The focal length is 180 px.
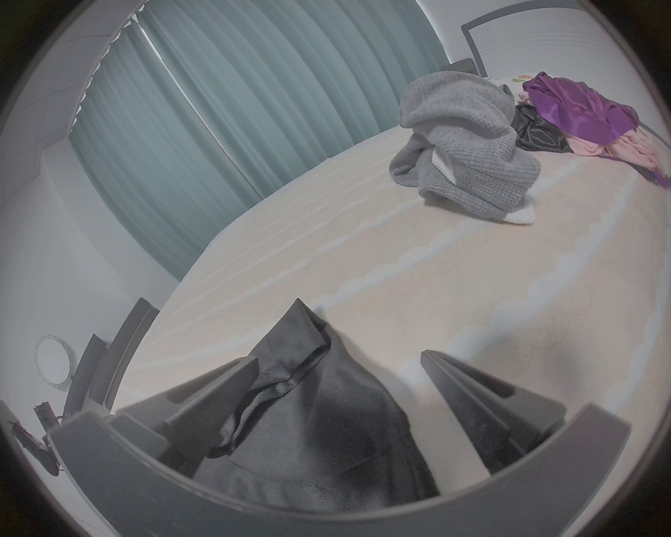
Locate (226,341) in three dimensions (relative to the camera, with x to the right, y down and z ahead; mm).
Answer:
(-125, 84, 179)

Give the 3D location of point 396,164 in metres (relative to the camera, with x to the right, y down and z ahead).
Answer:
(0.089, -0.149, 0.233)

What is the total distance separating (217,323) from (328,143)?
124.4 centimetres

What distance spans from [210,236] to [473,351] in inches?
75.80

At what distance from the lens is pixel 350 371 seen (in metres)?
0.089

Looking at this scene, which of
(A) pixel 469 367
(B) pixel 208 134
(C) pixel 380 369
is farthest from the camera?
(B) pixel 208 134

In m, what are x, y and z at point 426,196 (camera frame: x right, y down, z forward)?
(0.086, -0.068, 0.154)

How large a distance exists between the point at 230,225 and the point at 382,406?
118.3 cm

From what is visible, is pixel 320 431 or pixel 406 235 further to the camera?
pixel 406 235

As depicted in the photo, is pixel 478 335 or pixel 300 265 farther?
pixel 300 265

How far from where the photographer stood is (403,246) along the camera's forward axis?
0.481 ft

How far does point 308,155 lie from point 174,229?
59.15 inches

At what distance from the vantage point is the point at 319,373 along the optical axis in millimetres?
93

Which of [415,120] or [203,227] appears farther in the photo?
[203,227]

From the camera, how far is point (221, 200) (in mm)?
1279

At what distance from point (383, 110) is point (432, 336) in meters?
1.410

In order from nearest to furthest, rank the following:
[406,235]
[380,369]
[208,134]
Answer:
[380,369]
[406,235]
[208,134]

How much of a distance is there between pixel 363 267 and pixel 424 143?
0.607 ft

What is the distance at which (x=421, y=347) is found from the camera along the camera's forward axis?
0.087m

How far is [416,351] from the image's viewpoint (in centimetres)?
8.8

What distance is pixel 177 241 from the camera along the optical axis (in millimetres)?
1488

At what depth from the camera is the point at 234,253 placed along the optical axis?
1.404ft

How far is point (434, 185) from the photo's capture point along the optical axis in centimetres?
13.7
